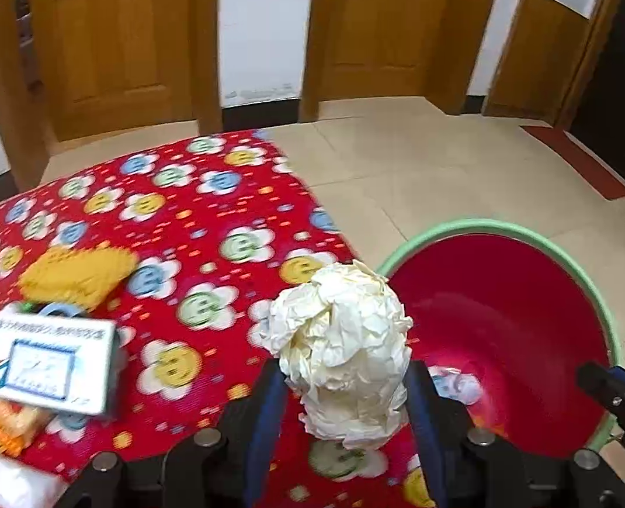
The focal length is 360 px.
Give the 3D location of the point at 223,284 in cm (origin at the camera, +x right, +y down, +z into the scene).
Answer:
(-5.9, 2.0, 23.3)

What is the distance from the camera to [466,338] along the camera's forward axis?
424 mm

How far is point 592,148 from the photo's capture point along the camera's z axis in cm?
187.0

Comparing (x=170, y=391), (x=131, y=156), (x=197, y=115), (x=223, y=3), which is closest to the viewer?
(x=170, y=391)

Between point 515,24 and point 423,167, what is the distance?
1115mm

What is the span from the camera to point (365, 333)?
0.335ft

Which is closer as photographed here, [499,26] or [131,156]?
[131,156]

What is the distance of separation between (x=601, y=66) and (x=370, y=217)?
6.978ft

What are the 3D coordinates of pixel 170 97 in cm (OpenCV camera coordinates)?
(-65.7, -71.1, 144.2)

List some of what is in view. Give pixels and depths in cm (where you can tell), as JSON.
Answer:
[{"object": "red flower cloth", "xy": [214, 265], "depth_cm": 24.6}, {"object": "white tissue", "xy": [13, 484]}]

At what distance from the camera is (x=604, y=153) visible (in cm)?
177.9

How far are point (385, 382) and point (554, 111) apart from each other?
274.1 cm

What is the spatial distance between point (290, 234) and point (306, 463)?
16.4cm

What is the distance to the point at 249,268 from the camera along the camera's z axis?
0.805 feet

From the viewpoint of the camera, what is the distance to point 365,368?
102 mm

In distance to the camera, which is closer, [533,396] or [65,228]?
[65,228]

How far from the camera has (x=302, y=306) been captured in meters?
0.10

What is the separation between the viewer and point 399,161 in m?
1.40
